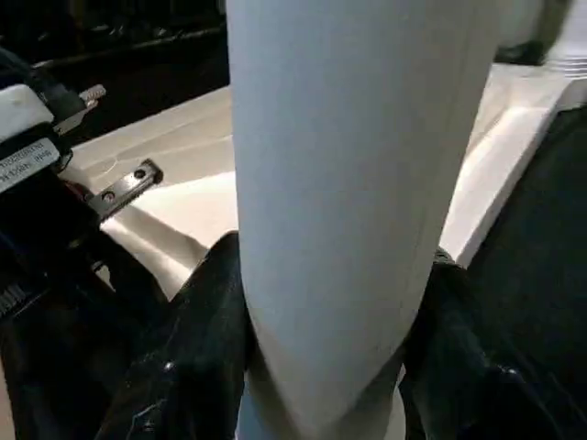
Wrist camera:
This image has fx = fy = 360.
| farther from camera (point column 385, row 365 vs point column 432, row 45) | point column 385, row 365 |
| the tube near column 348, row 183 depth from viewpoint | 4.9 cm |
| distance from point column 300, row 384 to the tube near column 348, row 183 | 4.5 cm |
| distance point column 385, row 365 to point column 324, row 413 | 1.8 cm |
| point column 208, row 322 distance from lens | 6.3 cm |
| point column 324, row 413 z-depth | 7.7 cm |
